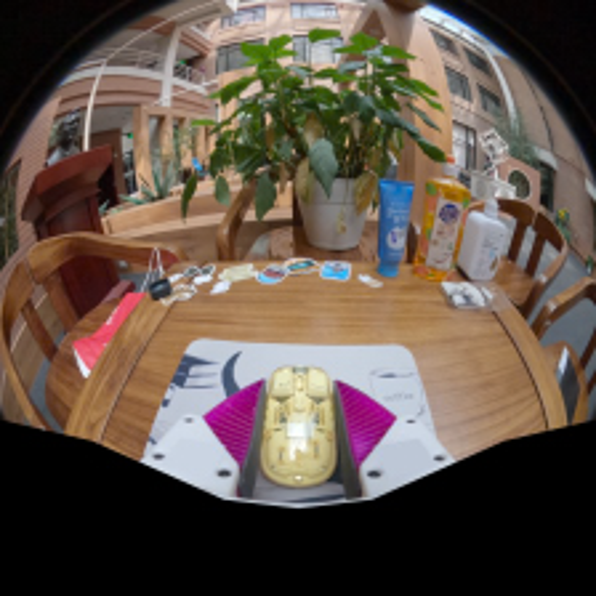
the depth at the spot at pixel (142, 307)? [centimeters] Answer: 31.8 cm
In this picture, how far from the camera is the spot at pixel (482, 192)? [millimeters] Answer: 3772 mm
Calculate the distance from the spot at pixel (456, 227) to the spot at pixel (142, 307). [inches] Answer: 20.6 in
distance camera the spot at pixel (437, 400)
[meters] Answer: 0.184 m
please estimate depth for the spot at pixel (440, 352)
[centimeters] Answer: 23.4 cm
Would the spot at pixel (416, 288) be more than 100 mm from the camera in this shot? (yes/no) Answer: yes
